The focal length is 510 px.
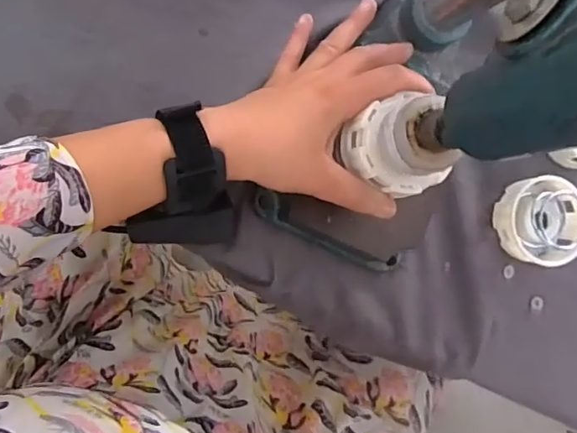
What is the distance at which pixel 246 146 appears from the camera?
0.301 m

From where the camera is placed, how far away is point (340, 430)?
53.3 centimetres

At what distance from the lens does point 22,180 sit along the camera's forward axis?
0.795ft

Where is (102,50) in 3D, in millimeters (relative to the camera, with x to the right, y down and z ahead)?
(-136, -122, 345)

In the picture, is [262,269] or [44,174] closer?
[44,174]

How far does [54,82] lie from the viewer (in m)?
0.332

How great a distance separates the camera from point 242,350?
0.570 meters

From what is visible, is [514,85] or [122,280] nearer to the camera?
[514,85]

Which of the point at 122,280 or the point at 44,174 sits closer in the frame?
the point at 44,174

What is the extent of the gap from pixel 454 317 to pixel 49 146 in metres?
0.321

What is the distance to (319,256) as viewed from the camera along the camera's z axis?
397mm

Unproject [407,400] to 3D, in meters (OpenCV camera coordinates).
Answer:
(0.116, 0.194, 0.597)

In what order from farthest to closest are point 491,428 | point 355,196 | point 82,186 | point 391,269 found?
point 491,428, point 391,269, point 355,196, point 82,186

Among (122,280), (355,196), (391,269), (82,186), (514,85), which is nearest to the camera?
(514,85)

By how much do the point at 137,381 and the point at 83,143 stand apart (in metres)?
0.238

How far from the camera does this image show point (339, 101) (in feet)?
1.051

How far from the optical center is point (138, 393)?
40.4cm

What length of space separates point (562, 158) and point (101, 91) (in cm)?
36.8

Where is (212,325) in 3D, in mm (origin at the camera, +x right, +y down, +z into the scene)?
(-93, 126, 596)

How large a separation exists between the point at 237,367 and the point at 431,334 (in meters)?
0.198

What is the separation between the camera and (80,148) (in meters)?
0.262

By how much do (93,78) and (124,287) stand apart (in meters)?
0.241

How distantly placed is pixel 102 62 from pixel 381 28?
206mm
